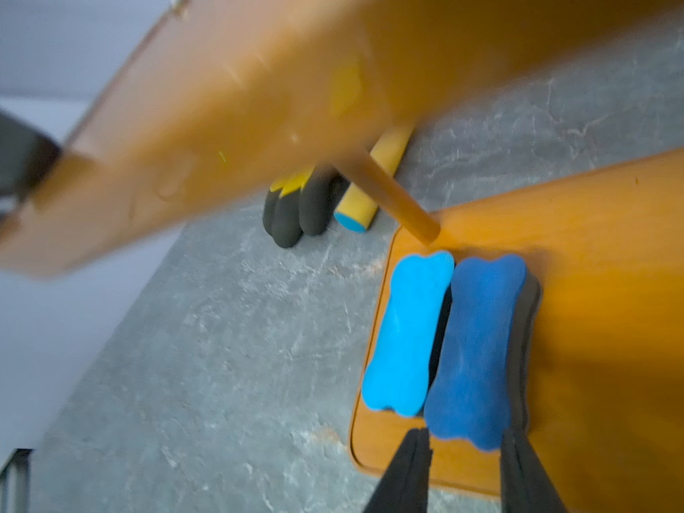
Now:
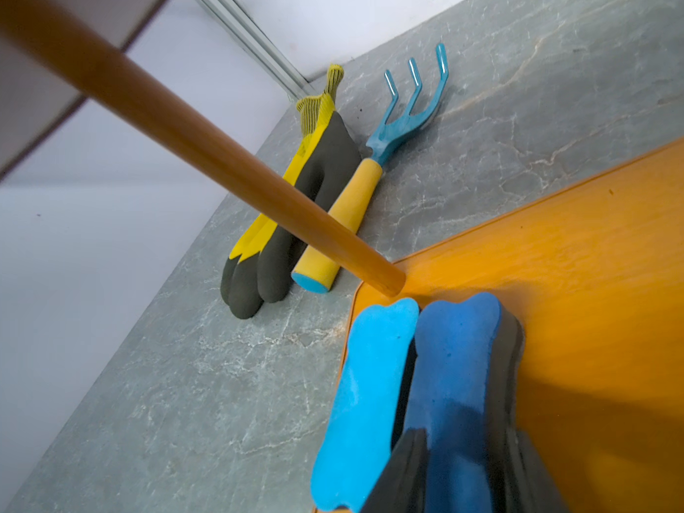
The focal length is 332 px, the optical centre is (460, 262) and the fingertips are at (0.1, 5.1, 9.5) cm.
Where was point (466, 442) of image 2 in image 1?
[492, 369]
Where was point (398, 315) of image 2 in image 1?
[436, 265]
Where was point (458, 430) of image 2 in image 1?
[486, 359]
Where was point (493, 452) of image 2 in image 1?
[511, 378]
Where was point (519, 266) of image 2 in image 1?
[544, 235]
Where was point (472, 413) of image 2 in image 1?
[497, 349]
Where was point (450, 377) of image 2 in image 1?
[481, 321]
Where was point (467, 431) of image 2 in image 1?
[493, 360]
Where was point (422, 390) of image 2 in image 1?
[457, 328]
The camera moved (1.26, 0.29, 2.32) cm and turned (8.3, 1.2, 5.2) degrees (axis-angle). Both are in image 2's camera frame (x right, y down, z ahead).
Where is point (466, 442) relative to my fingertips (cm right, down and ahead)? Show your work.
Same point in image 1: (492, 369)
Lens distortion: small
Without the rotation = (492, 369) rotated by (-8.3, -1.2, -5.2) degrees = (499, 421)
Shift in x = 499 - 466 = 33 px
Pixels from centre = 499 - 460 = 39 px
Depth = (focal length × move right - pixels from centre × move ahead) / shift = (332 × 1.26 - 39 × 2.32) / 33 = (418.32 - 90.48) / 33 = 327.84 / 33 = 9.9 cm
Right of the camera ≈ 0.2 cm
Down from the camera ≈ 5.1 cm
Offset = (right, down, depth) - fingertips = (0.2, 5.1, 9.9) - (0.1, 5.1, 9.5) = (0.1, 0.0, 0.4) cm
Would closing now pinch that exact spot? yes
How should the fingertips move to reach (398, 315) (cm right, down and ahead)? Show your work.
Same point in image 1: (436, 265)
Lens distortion: small
Without the rotation = (436, 265) rotated by (-8.3, -1.2, -5.2) degrees = (431, 316)
Shift in x = 431 - 398 = 33 px
Pixels from centre = 431 - 460 = -29 px
Depth = (focal length × move right - pixels from centre × move ahead) / shift = (332 × 1.26 - (-29) × 2.32) / 33 = (418.32 - (-67.28)) / 33 = 485.6 / 33 = 14.7 cm
Right of the camera ≈ -2.8 cm
Down from the camera ≈ 2.2 cm
Offset = (right, down, depth) - fingertips = (-2.8, 2.2, 14.7) - (0.1, 5.1, 9.5) = (-2.9, -2.9, 5.2) cm
Would closing now pinch that exact spot? no
